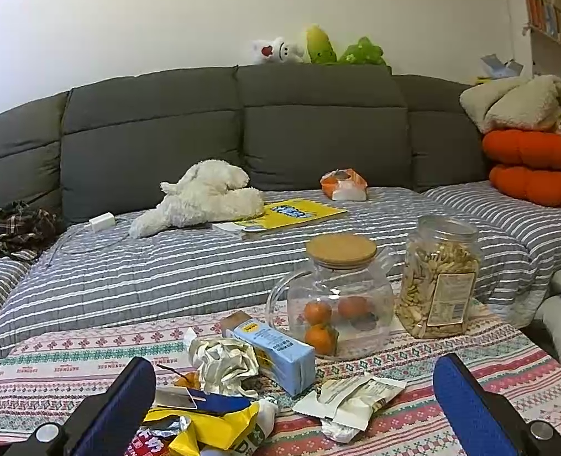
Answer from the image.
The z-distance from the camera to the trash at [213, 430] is 209 mm.
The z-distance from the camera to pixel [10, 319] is 431 mm.
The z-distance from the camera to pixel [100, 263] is 549 mm.
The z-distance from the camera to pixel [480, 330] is 415 mm.
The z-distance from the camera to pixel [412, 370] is 351 mm.
